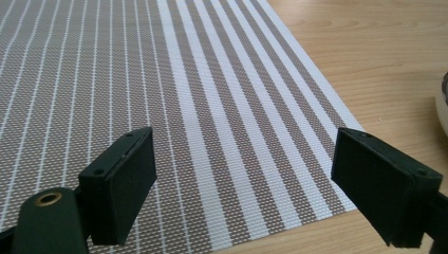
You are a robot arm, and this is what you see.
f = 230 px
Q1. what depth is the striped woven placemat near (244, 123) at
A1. 177 millimetres

